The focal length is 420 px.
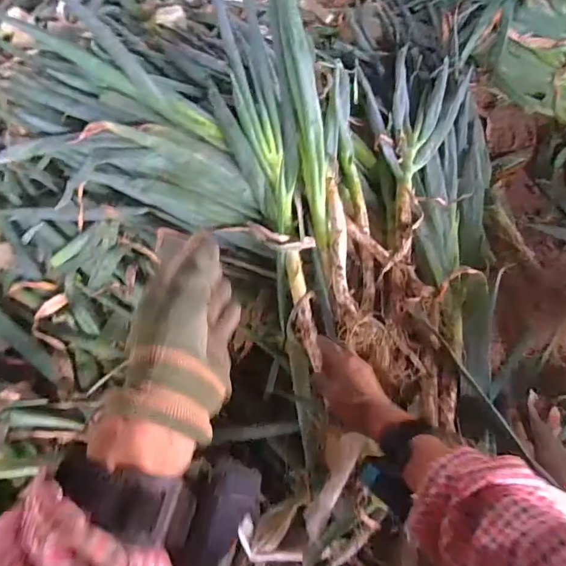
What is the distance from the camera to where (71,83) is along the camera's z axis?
745mm

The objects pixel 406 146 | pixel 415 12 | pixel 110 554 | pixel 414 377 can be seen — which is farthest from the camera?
pixel 415 12

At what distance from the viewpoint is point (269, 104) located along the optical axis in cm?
72.4

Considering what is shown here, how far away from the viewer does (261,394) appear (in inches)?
27.98

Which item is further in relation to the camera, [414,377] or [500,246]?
[500,246]

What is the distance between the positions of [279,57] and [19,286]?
654 millimetres

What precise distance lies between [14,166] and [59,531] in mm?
907

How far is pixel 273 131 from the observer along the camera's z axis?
71.1cm

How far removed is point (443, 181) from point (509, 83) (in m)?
0.513

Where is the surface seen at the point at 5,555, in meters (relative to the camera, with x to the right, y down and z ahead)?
(-0.135, 0.132, 0.207)

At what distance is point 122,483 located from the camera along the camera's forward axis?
0.732ft

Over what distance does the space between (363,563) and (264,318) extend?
0.386 meters

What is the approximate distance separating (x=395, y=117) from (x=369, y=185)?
0.210m

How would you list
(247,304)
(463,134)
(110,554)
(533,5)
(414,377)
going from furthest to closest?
(533,5), (463,134), (247,304), (414,377), (110,554)

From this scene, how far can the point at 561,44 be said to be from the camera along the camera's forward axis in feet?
3.297

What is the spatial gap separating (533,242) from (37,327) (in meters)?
1.019

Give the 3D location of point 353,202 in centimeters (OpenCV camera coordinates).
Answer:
(12.6, -14.3, 75.2)

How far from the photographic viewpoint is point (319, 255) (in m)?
0.676

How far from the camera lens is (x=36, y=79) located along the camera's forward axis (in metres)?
0.748

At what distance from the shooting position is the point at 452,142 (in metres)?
0.889

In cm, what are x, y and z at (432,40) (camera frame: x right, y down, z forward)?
(41.2, -66.9, 116.2)

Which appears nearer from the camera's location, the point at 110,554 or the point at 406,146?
the point at 110,554

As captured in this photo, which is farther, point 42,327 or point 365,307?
point 42,327
